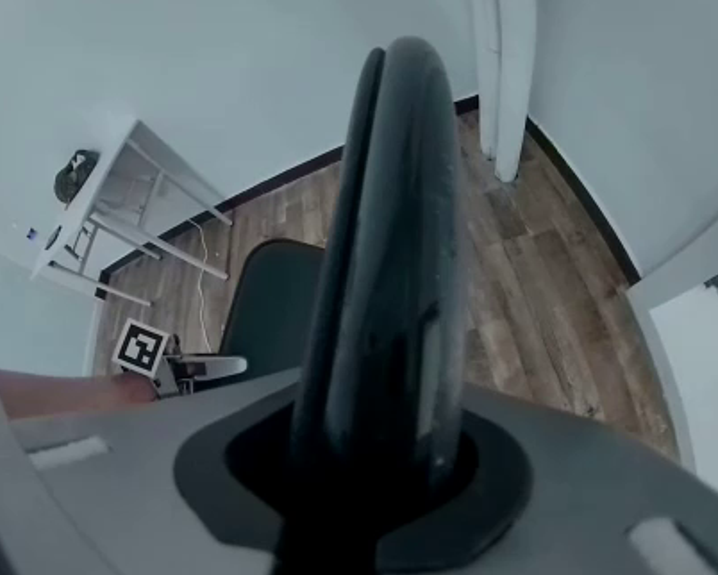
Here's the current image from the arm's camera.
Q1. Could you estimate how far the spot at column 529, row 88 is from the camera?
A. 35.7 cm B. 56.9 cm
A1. B. 56.9 cm

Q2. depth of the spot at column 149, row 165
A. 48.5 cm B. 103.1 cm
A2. B. 103.1 cm

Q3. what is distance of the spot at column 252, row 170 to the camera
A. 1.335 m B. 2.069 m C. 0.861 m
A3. A. 1.335 m

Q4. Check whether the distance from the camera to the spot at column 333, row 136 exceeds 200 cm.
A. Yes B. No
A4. B. No

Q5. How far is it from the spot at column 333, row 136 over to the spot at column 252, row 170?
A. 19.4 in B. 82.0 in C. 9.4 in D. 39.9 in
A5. A. 19.4 in

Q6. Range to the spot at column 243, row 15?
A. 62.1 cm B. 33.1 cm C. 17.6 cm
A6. A. 62.1 cm

